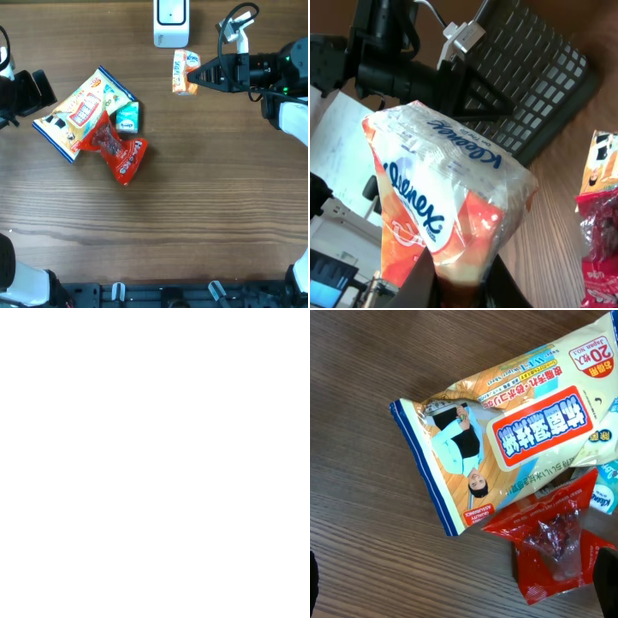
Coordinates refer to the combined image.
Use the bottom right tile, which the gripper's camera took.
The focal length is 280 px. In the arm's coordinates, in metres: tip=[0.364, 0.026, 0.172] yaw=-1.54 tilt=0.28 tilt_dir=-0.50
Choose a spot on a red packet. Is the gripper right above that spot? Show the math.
Red packet: pixel (558, 550)
Spot straight below the gripper: (429, 467)
Error right in the image ≈ 0.111 m
Error up in the image ≈ -0.071 m
Image right, in the arm's axes = (cos(yaw), sin(yaw)) = (cos(-1.54), sin(-1.54)) = (0.031, -1.000)
Image up, in the arm's axes = (-sin(yaw), cos(yaw)) = (1.000, 0.031)
Move = error right × image right + error up × image up = 0.111 × (0.031, -1.000) + (-0.071) × (1.000, 0.031) = (-0.068, -0.113) m
Goal = tip + move = (0.364, 0.026) + (-0.068, -0.113) = (0.296, -0.087) m
Length of the move = √((-0.068)² + (-0.113)²) = 0.132 m
Lined up (within 0.02 m)? 0.132 ≥ 0.02, so no
